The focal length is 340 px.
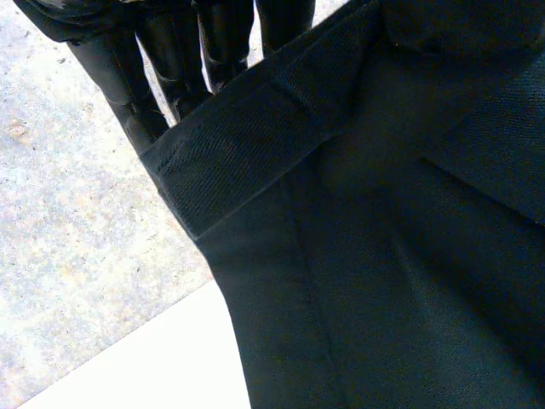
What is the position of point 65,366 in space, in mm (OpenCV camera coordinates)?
(-373, 287, 595)

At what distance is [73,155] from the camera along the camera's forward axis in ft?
1.916

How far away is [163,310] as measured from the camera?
66.3cm

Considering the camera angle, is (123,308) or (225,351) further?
(123,308)

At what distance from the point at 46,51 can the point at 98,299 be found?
441mm

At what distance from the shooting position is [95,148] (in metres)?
0.598

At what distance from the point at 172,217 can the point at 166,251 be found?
6.8cm

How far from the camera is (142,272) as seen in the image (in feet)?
2.108

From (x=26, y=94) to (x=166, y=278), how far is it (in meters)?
0.400

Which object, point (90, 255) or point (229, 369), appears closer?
point (229, 369)

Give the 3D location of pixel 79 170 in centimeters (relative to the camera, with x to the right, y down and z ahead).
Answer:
(-34.4, -6.5, 58.9)

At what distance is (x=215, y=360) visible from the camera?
443mm

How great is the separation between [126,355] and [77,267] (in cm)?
18.0

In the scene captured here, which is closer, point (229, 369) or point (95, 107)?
point (229, 369)

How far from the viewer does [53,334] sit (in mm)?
585

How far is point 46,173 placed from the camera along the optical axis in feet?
1.865

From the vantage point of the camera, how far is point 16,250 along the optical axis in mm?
556

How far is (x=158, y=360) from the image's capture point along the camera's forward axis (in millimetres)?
504

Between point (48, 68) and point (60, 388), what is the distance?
54.2cm

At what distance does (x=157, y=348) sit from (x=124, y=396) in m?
0.090

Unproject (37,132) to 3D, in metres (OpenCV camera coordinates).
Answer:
(-0.398, -0.127, 0.560)
